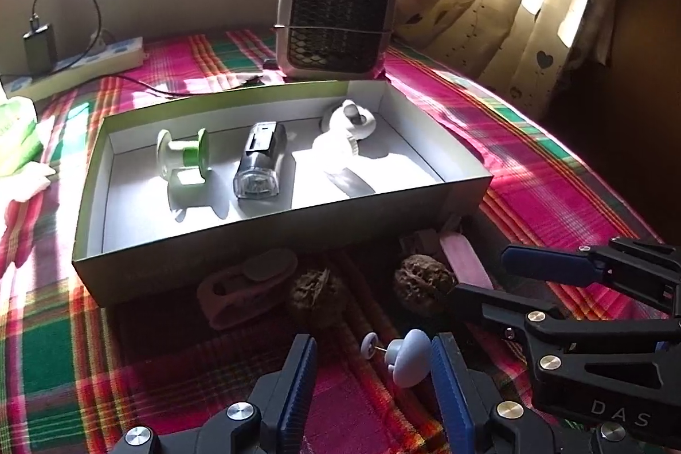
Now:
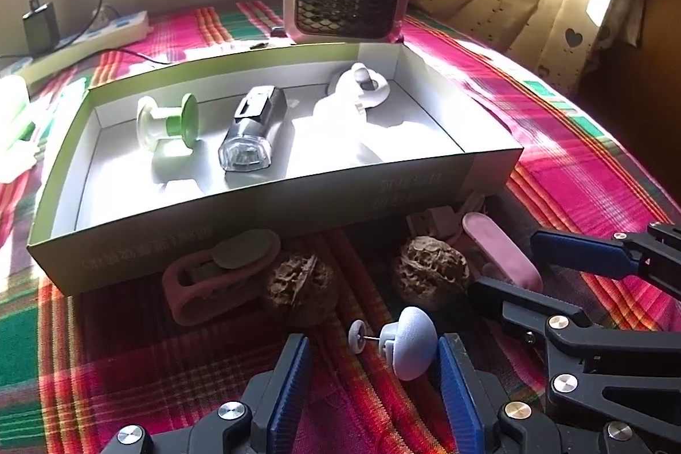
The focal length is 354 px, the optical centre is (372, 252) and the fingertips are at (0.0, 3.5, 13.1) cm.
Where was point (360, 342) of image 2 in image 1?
[371, 350]
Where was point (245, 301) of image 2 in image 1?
[271, 307]
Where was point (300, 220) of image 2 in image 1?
[311, 241]
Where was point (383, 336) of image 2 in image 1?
[389, 349]
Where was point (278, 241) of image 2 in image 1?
[295, 258]
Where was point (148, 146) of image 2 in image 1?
[165, 174]
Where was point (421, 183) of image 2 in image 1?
[408, 209]
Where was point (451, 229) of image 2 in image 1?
[435, 247]
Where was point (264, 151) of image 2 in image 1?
[273, 181]
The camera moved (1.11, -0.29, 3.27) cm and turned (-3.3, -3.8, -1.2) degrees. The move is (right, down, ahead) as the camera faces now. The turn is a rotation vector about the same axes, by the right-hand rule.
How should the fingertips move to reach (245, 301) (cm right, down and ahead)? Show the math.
In image 1: (271, 307)
Lens distortion: small
Without the rotation = (271, 307) rotated by (3.3, 3.8, 1.2) degrees = (296, 284)
Shift in x = 296 - 245 = 51 px
Pixels from centre = 296 - 372 = -76 px
Depth = (focal length * move right - pixels from centre * move ahead) / shift = (354 * 1.11 - (-76) * 3.27) / 51 = (392.94 - (-248.52)) / 51 = 641.46 / 51 = 12.6 cm
Right of the camera ~ -4.8 cm
Down from the camera ~ 1.8 cm
From the fingertips = (right, down, depth) - fingertips = (-4.8, 1.8, 12.6) - (0.0, 3.5, 13.1) = (-4.8, -1.7, -0.5) cm
Between the fingers? maybe
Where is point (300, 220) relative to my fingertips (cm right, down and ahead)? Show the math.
In image 1: (311, 241)
Lens distortion: small
Without the rotation = (311, 241) rotated by (3.3, 3.8, 1.2) degrees = (335, 220)
Shift in x = 335 - 300 = 35 px
Pixels from centre = 335 - 372 = -37 px
Depth = (focal length * move right - pixels from centre * move ahead) / shift = (354 * 1.11 - (-37) * 3.27) / 35 = (392.94 - (-120.99)) / 35 = 513.93 / 35 = 14.7 cm
Right of the camera = (x - centre x) * depth / focal length = (300 - 372) * 14.7 / 354 = -3.0 cm
Down from the camera = (y - centre y) * depth / focal length = (220 - 252) * 14.7 / 354 = -1.3 cm
From the fingertips = (right, down, depth) - fingertips = (-3.0, -1.3, 14.7) - (0.0, 3.5, 13.1) = (-3.0, -4.8, 1.6) cm
Between the fingers? no
